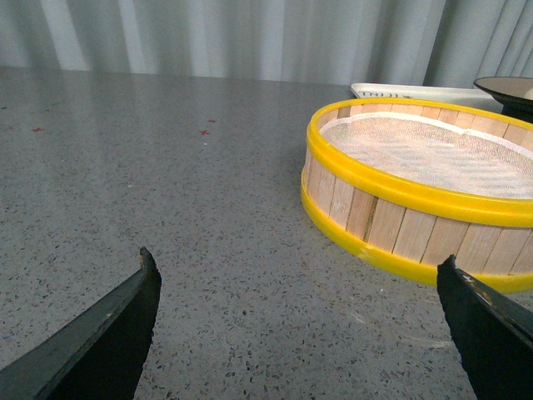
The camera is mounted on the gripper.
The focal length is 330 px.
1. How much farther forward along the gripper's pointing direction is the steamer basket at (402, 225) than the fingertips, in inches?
3.7 inches.
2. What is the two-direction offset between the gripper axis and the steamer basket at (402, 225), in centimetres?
7.6 centimetres right, 4.4 centimetres down.
